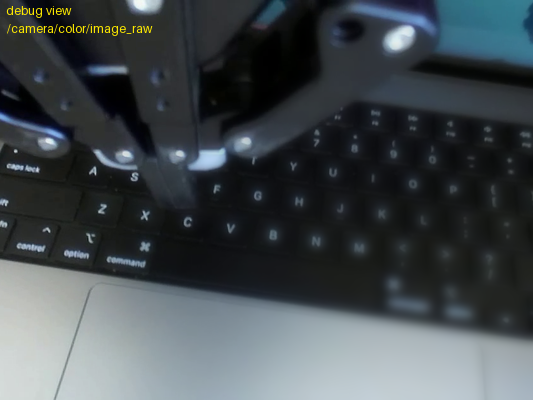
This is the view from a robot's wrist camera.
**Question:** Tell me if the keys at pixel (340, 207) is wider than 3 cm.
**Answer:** No

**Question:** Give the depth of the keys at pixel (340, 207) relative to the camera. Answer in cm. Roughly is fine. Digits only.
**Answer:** 21

